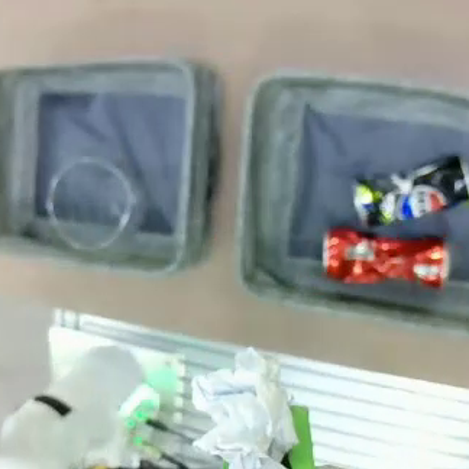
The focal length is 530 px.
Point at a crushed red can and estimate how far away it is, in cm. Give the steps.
Location: (359, 258)
Opposite edges: (324, 254), (448, 261)
Apparent size = sqrt((448 - 324)^2 + (261 - 254)^2) = 124 px
Real size: about 12.2 cm
Depth = focal length * real size / apparent size = 530 * 12.2 / 124 = 52.1 cm
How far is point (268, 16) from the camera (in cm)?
50.8
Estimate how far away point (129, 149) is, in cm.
58.8
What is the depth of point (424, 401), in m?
0.739
